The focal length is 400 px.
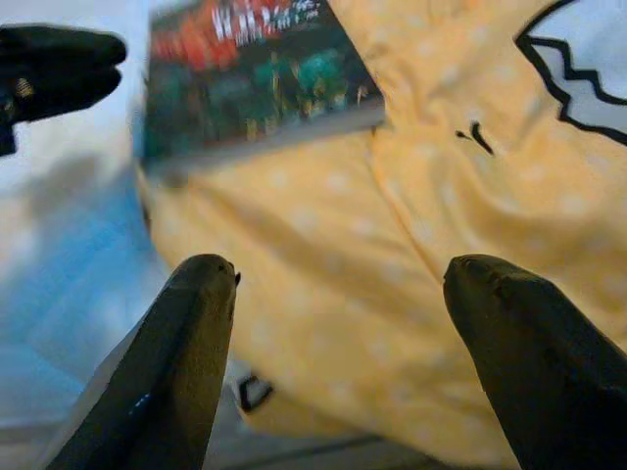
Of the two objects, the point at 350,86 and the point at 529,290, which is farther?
the point at 350,86

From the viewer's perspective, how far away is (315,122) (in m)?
0.224

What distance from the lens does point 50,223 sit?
262mm

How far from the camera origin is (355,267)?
7.91 inches

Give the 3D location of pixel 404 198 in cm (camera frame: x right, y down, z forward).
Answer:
(4.6, -1.7, 20.6)

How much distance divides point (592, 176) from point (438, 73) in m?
0.101

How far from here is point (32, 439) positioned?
27.8 centimetres

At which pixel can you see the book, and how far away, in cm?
(256, 69), 26.2 cm

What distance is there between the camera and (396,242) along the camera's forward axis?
0.199 metres

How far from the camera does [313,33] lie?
0.271 m

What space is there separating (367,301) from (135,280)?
146mm

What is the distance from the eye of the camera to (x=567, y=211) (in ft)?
0.650

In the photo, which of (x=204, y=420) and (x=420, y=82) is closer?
(x=204, y=420)

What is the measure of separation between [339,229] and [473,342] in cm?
11.6

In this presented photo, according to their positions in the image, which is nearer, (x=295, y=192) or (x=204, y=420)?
(x=204, y=420)

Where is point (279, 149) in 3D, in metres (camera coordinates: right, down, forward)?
(-0.019, -0.047, 0.228)

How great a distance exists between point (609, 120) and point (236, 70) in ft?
0.727

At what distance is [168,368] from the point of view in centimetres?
6.0
